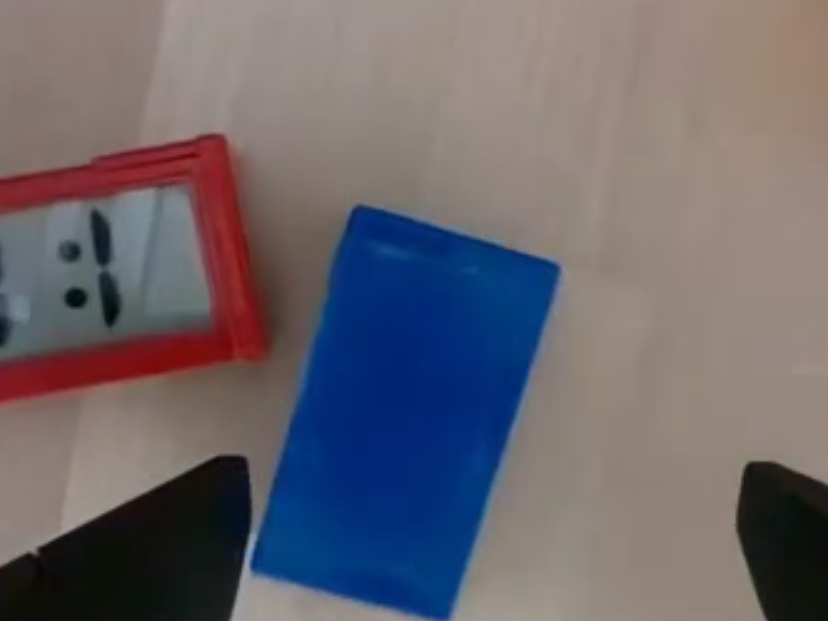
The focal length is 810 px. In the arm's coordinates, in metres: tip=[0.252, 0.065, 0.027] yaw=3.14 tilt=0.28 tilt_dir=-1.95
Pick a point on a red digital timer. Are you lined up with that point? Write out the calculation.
Red digital timer: at (23, 285)
Spot straight below the gripper: (466, 459)
Offset right in the picture ≈ -0.068 m
Offset up in the picture ≈ 0.029 m
Picture right, in the arm's axes = (cos(yaw), sin(yaw)) = (cos(3.14), sin(3.14)) = (-1.000, 0.002)
Picture up, in the arm's axes = (-sin(yaw), cos(yaw)) = (-0.002, -1.000)
Move = offset right × picture right + offset up × picture up = -0.068 × (-1.000, 0.002) + 0.029 × (-0.002, -1.000) = (0.068, -0.029) m
Goal = tip + move = (0.252, 0.065) + (0.068, -0.029) = (0.320, 0.036) m
Distance to move = √(0.068² + (-0.029)²) = 0.074 m
Lined up (within 0.02 m)? 0.074 ≥ 0.02, so no
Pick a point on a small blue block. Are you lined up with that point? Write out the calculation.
Small blue block: at (440, 298)
Spot straight below the gripper: (466, 459)
Offset right in the picture ≈ -0.004 m
Offset up in the picture ≈ 0.026 m
Picture right, in the arm's axes = (cos(yaw), sin(yaw)) = (cos(3.14), sin(3.14)) = (-1.000, 0.002)
Picture up, in the arm's axes = (-sin(yaw), cos(yaw)) = (-0.002, -1.000)
Move = offset right × picture right + offset up × picture up = -0.004 × (-1.000, 0.002) + 0.026 × (-0.002, -1.000) = (0.004, -0.026) m
Goal = tip + move = (0.252, 0.065) + (0.004, -0.026) = (0.256, 0.039) m
Distance to move = √(0.004² + (-0.026)²) = 0.026 m
Lined up (within 0.02 m)? 0.026 ≥ 0.02, so no
